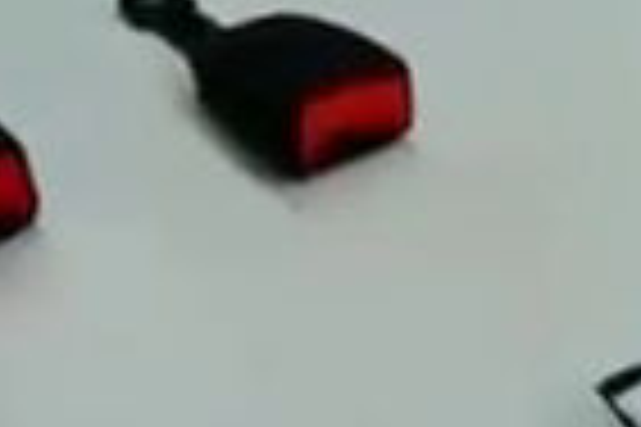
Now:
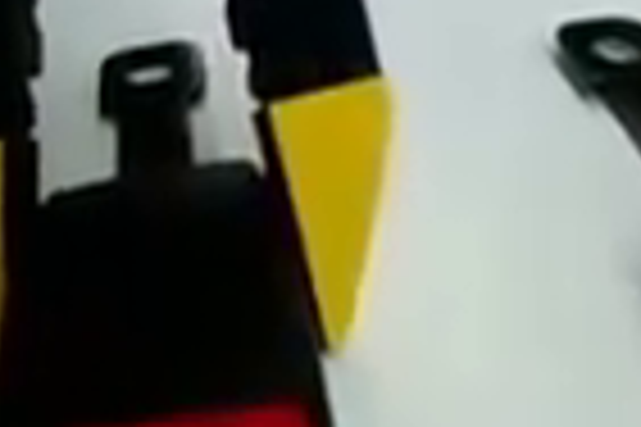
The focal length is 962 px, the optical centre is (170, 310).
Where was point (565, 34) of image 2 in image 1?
[122, 0]
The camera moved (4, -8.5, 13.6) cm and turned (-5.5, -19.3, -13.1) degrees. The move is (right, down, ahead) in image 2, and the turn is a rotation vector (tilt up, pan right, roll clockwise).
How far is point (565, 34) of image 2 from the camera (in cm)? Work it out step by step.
Same point in image 1: (122, 0)
Lens distortion: too large to triangulate
Depth ≈ 22.8 cm
